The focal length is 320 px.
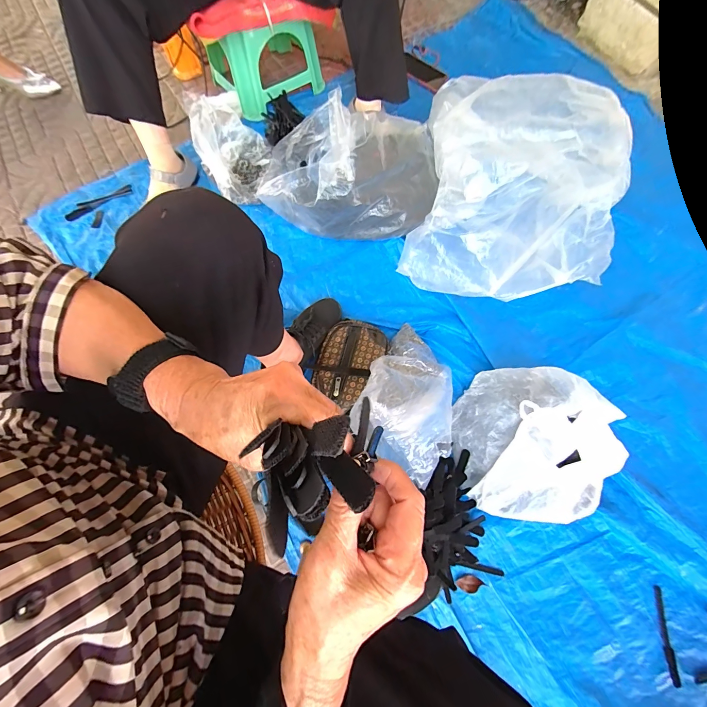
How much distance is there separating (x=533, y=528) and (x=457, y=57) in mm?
1317

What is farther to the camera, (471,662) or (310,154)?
(310,154)

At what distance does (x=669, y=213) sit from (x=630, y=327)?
1.119 ft

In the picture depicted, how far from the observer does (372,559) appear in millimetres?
186

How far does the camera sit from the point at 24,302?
23.6 cm

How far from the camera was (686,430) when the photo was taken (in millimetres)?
678

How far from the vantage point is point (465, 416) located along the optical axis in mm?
673

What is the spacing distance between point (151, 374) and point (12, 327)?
11.0 centimetres

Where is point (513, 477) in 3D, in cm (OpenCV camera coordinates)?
(29.4, 22.8, 59.3)

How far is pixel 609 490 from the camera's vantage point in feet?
2.114

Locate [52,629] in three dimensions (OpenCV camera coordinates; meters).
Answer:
(-0.141, 0.130, 0.151)

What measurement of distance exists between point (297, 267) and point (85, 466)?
1.985 feet

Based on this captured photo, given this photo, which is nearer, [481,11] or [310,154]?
[310,154]

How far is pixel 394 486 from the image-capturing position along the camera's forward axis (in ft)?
0.675

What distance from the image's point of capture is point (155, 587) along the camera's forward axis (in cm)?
24.7

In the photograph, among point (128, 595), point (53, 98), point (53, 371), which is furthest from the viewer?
point (53, 98)

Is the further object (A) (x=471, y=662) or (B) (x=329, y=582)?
(A) (x=471, y=662)

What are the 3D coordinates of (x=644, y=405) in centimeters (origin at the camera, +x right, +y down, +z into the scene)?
(63.0, 11.3, 69.8)

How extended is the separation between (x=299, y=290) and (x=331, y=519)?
0.650 m

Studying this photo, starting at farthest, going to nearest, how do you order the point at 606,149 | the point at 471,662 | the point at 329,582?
the point at 606,149 → the point at 471,662 → the point at 329,582

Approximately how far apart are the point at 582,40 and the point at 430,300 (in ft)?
3.309

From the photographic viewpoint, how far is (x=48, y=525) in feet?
0.605

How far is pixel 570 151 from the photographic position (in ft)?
1.978
